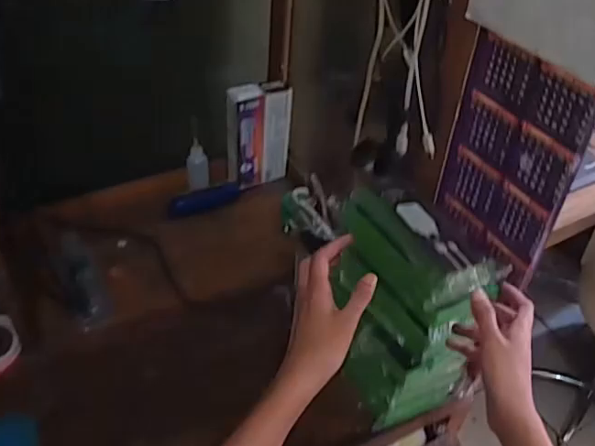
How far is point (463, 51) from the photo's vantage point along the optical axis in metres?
0.53

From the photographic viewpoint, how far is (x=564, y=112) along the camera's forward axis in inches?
17.29

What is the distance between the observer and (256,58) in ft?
2.94

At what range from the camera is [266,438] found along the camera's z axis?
15.68 inches

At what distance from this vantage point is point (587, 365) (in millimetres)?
1585

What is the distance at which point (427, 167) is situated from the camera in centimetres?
62.3

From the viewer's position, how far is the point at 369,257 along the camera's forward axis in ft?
1.93

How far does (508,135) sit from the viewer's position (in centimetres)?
50.4
